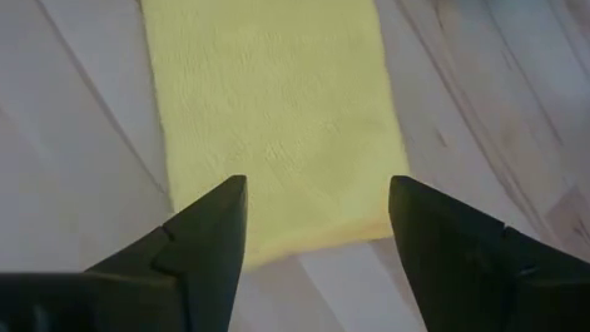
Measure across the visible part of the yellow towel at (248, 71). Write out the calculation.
Physical size ≈ 14.8 cm
Opposite edges: (157, 85), (382, 51)
Size in the image = sqrt((382 - 157)^2 + (85 - 51)^2) = 228 px
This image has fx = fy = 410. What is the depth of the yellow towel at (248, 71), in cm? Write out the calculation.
Distance = focal length * physical size / size in the image = 410 * 14.8 / 228 = 26.6 cm
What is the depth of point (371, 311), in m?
0.251
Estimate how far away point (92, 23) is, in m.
0.222
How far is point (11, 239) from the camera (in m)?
0.198
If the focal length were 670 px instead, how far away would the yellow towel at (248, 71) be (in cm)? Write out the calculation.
Distance = focal length * physical size / size in the image = 670 * 14.8 / 228 = 43.5 cm
